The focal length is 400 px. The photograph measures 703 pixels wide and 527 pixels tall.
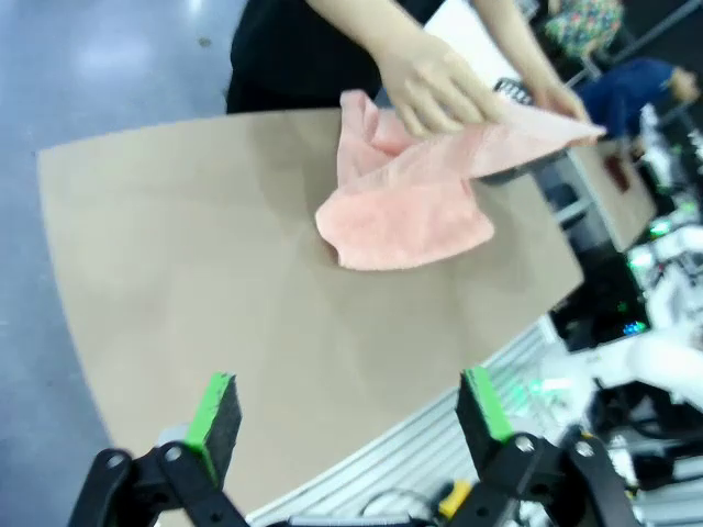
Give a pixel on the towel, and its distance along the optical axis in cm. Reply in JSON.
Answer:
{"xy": [406, 214], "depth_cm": 77.7}

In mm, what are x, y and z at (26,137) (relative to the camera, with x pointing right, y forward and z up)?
(-1350, 1199, 552)

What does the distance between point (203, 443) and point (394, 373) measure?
1.805 ft

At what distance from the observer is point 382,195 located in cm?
75.8

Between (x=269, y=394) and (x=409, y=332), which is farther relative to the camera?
(x=409, y=332)

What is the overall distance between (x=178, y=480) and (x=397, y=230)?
2.248 feet

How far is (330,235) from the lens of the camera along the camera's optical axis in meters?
0.665

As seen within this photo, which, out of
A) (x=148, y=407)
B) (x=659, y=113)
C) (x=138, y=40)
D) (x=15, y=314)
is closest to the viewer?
(x=148, y=407)

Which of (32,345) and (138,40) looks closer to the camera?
(32,345)

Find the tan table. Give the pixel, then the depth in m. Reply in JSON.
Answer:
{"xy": [198, 276], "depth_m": 0.531}

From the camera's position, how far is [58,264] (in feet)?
1.422

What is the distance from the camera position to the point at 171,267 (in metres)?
0.516

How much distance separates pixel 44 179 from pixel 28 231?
99.7 cm

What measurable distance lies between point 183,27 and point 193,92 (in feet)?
1.743

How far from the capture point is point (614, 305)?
1829 millimetres

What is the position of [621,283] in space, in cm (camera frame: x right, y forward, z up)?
(140.4, 174.3, -7.1)

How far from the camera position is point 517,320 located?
83.3 centimetres

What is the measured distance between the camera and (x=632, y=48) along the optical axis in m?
3.013

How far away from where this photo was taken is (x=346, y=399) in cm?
57.3
